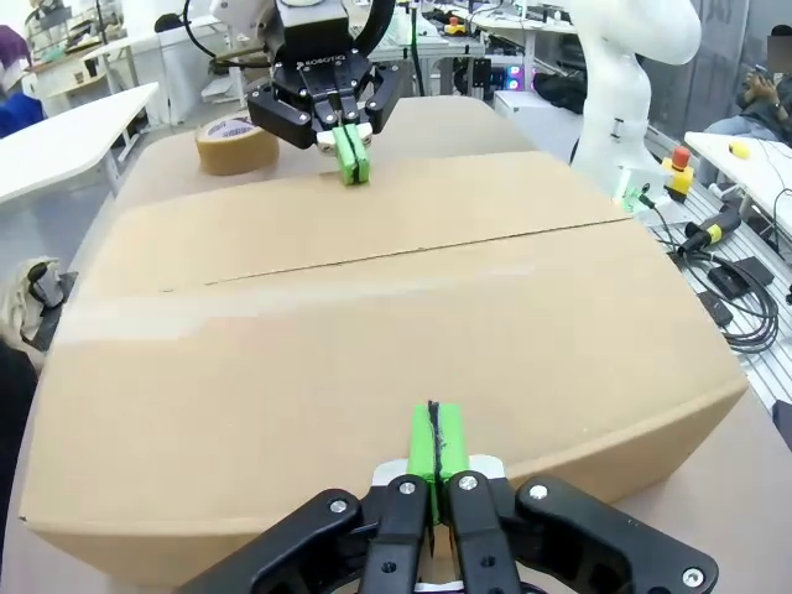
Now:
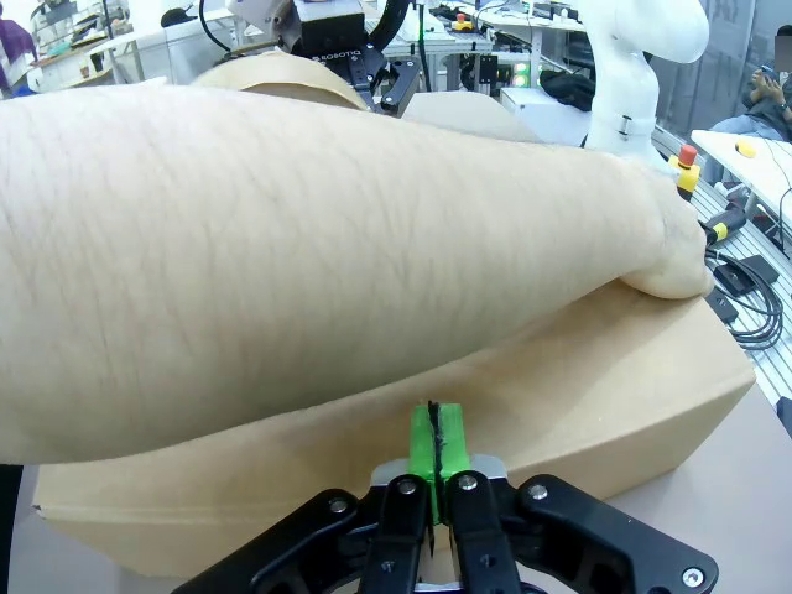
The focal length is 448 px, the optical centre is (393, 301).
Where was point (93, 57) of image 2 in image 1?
[87, 63]
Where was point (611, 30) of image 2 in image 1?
[602, 32]
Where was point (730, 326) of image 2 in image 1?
[725, 329]
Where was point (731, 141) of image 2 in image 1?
[725, 143]
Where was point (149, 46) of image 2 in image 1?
[143, 51]
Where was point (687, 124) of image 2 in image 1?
[682, 126]
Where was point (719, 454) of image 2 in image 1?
[712, 461]
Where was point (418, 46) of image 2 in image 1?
[411, 50]
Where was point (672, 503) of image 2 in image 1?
[664, 511]
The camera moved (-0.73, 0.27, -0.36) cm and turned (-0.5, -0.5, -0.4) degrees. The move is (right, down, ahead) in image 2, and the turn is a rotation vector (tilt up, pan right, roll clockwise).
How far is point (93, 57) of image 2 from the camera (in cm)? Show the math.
In image 1: (87, 63)
Lens distortion: too large to triangulate
Estimated depth ≈ 251.3 cm
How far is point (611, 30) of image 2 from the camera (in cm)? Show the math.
In image 1: (602, 32)
Lens distortion: too large to triangulate
Estimated depth ≈ 54.6 cm
